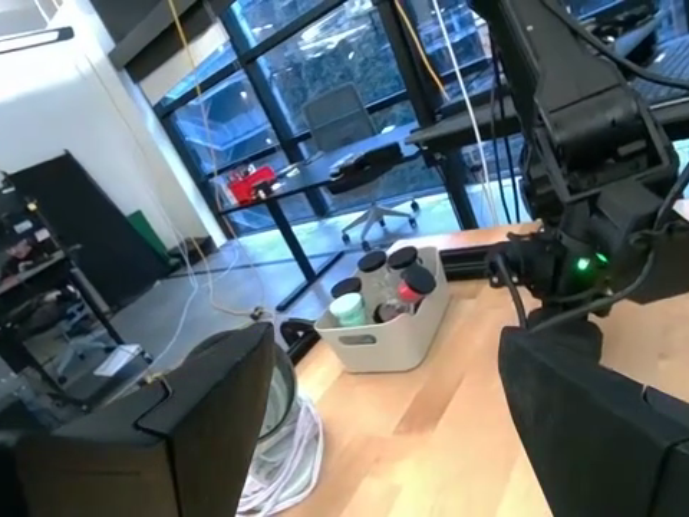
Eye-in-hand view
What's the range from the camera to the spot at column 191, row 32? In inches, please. 162.0 in.
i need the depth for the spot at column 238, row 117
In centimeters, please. 439.7 cm.
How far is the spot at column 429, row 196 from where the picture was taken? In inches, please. 143.1 in.
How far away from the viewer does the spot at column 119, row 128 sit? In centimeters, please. 456.8 cm.
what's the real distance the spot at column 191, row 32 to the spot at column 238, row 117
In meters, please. 0.813 m.
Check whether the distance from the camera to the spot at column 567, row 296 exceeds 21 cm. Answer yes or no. Yes.
